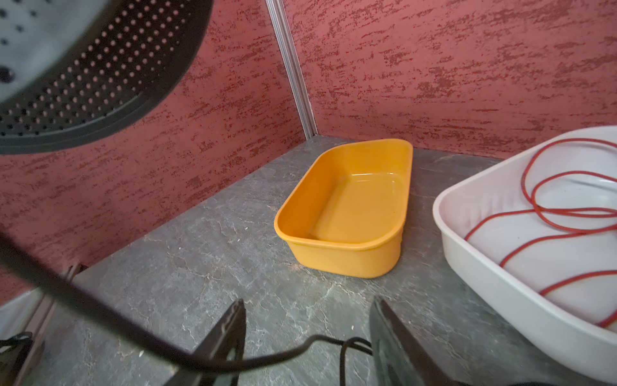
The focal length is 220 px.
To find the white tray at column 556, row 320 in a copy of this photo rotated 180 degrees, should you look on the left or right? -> Left
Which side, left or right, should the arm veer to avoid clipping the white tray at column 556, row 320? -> Left
